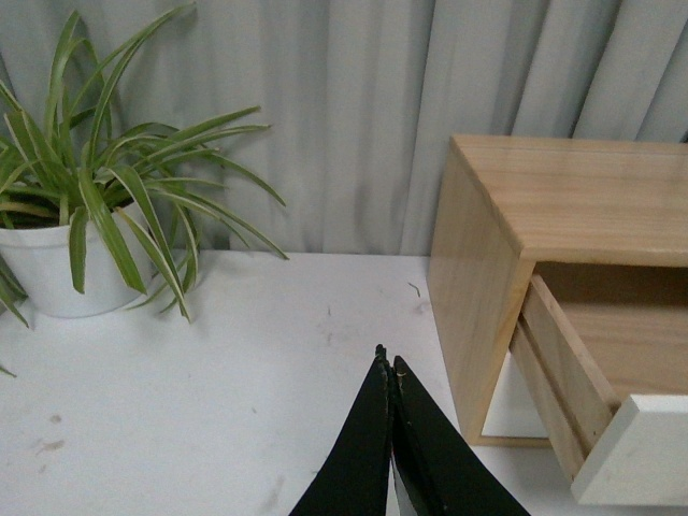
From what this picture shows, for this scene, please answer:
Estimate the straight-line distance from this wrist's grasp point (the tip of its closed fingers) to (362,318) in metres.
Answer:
0.444

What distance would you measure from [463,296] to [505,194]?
109 millimetres

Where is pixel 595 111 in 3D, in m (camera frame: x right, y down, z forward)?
(0.301, -0.184, 0.510)

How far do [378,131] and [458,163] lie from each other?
0.447ft

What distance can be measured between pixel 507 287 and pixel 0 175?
477mm

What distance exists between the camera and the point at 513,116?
0.530 meters

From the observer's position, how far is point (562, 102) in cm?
51.7

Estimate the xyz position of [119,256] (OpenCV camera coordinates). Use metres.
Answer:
(-0.219, -0.008, 0.416)

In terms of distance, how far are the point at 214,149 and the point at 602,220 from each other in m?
0.432

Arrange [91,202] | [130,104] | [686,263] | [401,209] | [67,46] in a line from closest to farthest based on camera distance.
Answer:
[686,263] → [91,202] → [67,46] → [130,104] → [401,209]

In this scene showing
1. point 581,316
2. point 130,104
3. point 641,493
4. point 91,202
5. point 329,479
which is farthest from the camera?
point 130,104

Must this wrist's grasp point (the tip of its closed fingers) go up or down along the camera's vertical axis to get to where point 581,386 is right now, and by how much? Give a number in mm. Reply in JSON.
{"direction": "down", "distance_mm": 44}

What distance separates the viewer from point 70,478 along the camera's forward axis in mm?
351

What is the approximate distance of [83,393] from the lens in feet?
1.387

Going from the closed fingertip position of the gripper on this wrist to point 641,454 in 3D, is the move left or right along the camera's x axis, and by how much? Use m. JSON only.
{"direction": "right", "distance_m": 0.129}

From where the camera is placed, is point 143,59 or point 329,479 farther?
point 143,59

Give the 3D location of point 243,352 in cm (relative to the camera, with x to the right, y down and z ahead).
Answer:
(-11.3, 9.9, 48.3)

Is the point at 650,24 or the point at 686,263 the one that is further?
the point at 650,24

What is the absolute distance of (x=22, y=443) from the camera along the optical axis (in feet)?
1.231

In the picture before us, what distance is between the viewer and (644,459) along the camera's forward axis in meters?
0.199

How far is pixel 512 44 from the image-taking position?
48.3 centimetres

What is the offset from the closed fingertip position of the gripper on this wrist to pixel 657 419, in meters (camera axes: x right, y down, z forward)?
(0.126, 0.045, 0.081)

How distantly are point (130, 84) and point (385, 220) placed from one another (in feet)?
1.219

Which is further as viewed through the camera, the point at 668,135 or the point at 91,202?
the point at 668,135

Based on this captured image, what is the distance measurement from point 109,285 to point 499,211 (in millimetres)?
432

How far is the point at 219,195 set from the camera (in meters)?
0.597

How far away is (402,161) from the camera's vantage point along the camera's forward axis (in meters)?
0.572
